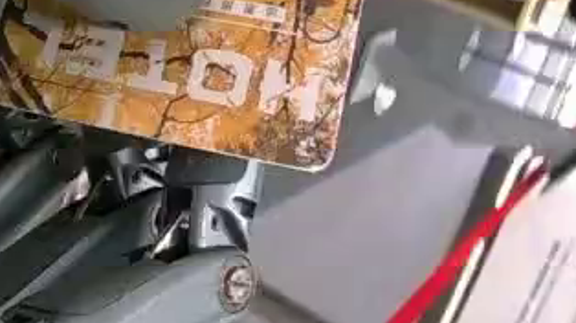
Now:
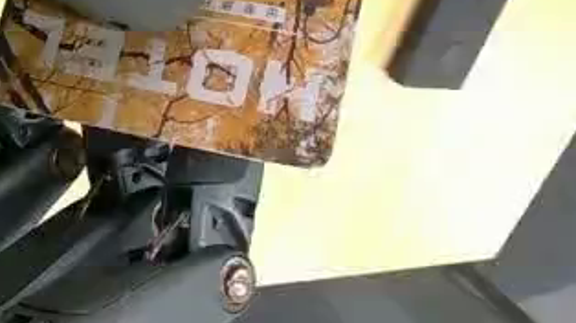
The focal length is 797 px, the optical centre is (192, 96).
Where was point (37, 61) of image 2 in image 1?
moved
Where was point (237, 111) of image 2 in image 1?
moved
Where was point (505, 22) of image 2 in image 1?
out of view
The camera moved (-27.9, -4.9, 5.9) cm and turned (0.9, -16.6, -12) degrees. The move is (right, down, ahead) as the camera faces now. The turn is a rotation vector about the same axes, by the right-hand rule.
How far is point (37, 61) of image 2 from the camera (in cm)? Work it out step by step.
Match in image 1: it moved, so can't triangulate
Estimated depth ≈ 12.5 cm
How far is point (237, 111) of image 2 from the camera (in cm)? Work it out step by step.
Match in image 1: it moved, so can't triangulate
Estimated depth ≈ 11.9 cm
